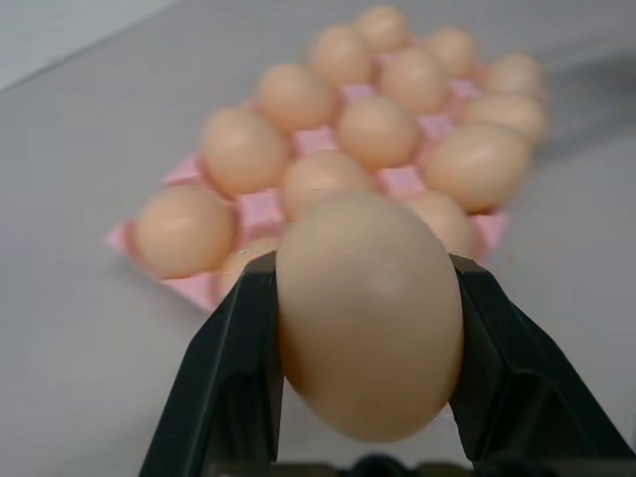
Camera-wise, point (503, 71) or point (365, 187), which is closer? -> Point (365, 187), by the look of it.
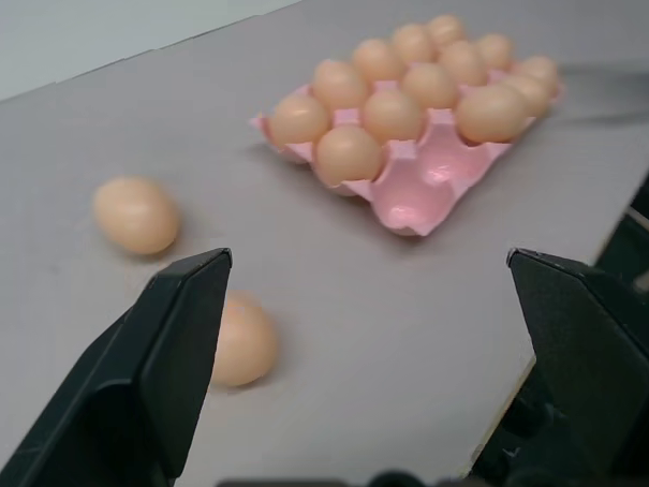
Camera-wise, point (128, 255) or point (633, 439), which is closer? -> Point (633, 439), by the look of it.
